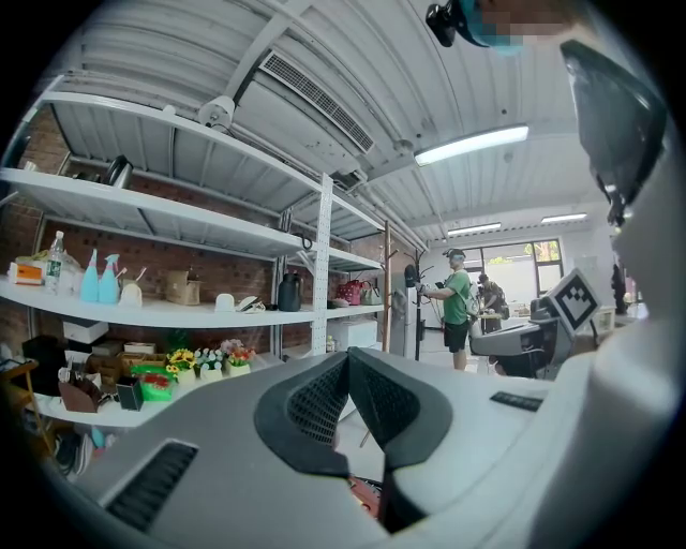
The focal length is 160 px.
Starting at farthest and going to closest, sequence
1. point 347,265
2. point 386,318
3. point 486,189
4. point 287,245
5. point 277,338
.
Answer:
point 486,189 → point 347,265 → point 277,338 → point 386,318 → point 287,245

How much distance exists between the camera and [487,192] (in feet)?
7.113

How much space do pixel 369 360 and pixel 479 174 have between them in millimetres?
3092

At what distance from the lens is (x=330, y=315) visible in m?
1.055

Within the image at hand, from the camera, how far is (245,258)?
4.015ft

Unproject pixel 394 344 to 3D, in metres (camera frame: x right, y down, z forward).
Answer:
(0.784, 1.106, 2.436)

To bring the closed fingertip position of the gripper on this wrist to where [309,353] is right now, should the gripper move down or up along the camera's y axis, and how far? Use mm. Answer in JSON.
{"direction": "down", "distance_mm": 435}

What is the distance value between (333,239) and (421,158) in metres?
1.360

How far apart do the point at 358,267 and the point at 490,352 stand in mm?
1715

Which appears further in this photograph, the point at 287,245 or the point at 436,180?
the point at 436,180

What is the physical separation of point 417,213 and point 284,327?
3.374 metres

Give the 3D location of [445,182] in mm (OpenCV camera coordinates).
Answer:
(1597, -1507, 2164)

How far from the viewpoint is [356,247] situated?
2.433 metres

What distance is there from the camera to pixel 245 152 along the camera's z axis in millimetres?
633

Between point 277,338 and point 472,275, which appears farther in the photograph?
point 472,275

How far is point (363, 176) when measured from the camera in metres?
1.929

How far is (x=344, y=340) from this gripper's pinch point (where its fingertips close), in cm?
130.4

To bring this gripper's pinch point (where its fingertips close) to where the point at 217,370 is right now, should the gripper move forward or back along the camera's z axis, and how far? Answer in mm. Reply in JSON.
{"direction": "forward", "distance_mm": 572}

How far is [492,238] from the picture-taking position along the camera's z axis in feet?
12.640

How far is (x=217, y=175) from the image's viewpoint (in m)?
0.808

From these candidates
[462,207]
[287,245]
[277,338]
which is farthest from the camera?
[462,207]

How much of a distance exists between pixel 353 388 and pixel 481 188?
3.445m

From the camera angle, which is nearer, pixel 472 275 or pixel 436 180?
pixel 436 180

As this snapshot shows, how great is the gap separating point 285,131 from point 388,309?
1784 millimetres

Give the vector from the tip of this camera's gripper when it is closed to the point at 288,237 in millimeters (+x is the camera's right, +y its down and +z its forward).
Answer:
(-314, -260, 715)

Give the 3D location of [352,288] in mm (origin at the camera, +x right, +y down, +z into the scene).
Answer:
(55, 119, 1482)

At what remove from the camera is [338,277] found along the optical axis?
2084 millimetres
